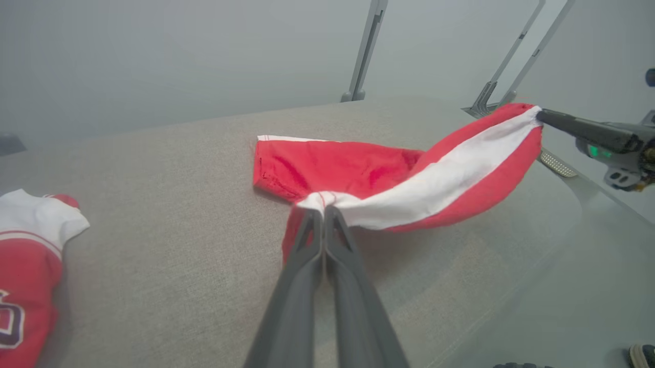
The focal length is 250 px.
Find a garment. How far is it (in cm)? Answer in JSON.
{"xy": [460, 180], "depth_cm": 18.9}
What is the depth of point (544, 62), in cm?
120.9
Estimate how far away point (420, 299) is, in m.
0.296
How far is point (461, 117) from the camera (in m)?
0.709
